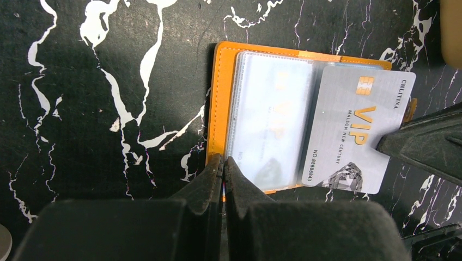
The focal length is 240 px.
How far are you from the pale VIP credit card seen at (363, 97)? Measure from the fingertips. 9.7 cm
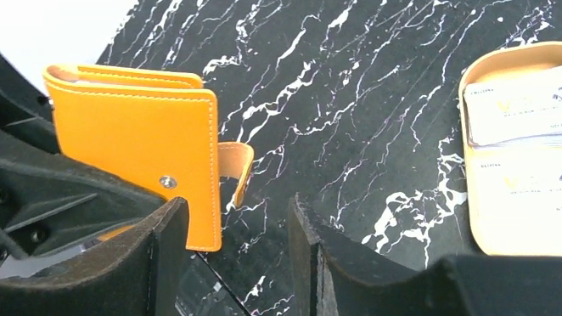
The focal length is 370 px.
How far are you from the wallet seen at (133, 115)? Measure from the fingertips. 5.9 cm
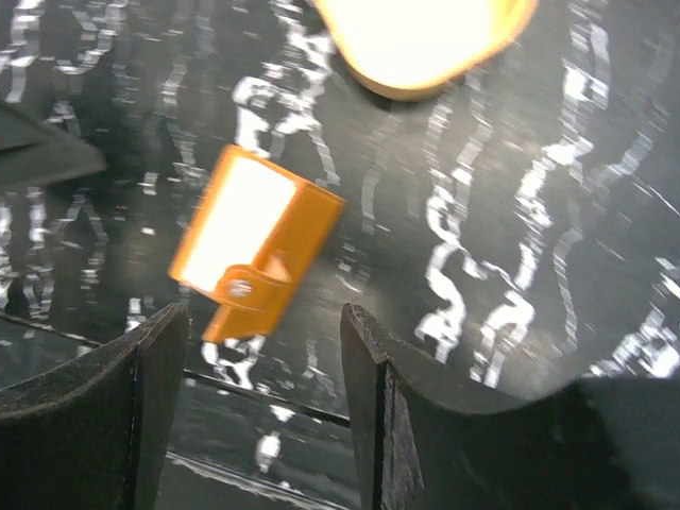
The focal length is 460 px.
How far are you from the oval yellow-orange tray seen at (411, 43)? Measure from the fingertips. 21.3 cm
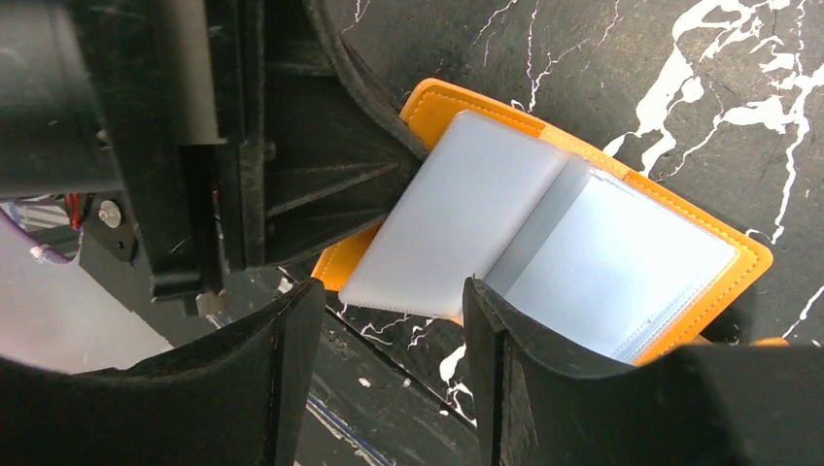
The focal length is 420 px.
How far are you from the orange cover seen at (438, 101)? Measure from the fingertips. 6.5 cm
